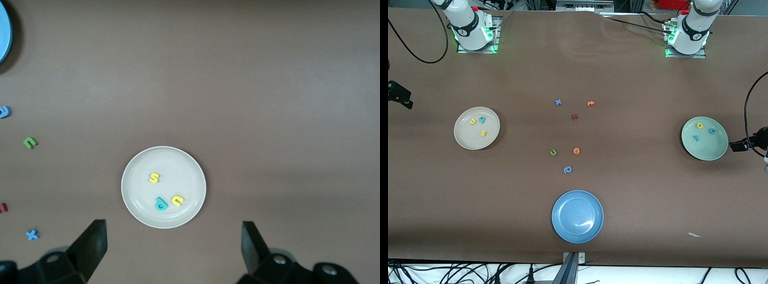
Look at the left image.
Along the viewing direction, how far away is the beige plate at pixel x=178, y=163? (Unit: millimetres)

Around 542mm

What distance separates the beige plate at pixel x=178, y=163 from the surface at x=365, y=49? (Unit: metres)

Around 0.490m

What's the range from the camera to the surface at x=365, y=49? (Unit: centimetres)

Around 50.6cm

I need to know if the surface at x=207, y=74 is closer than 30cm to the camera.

No

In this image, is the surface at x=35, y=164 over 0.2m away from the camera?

Yes

